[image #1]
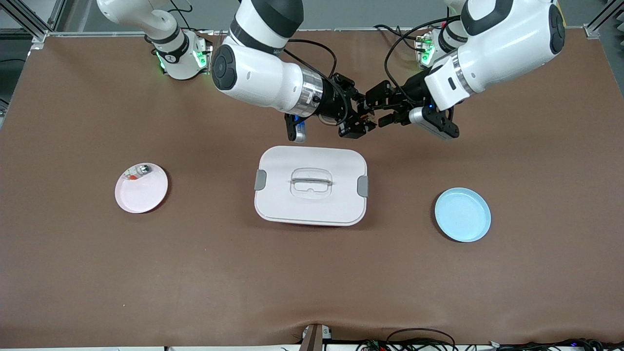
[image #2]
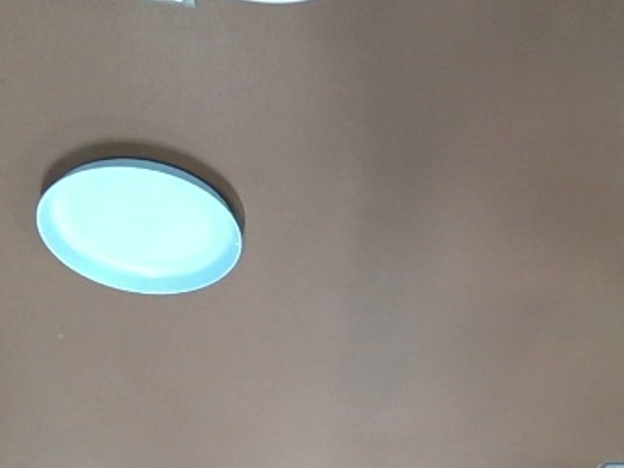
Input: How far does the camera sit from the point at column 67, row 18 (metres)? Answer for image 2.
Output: 0.510 m.
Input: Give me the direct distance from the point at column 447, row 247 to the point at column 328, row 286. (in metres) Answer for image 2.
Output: 0.141 m.
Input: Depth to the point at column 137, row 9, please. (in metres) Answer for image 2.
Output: 0.503 m.
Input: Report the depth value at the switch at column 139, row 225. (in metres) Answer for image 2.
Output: 0.679 m.
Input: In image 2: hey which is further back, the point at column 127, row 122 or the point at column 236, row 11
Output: The point at column 127, row 122.
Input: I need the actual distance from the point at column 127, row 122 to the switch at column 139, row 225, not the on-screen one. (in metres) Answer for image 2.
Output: 0.128 m.
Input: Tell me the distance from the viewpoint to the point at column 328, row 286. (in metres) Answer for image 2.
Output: 0.755 m.
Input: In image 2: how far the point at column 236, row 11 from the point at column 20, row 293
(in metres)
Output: 0.432 m.
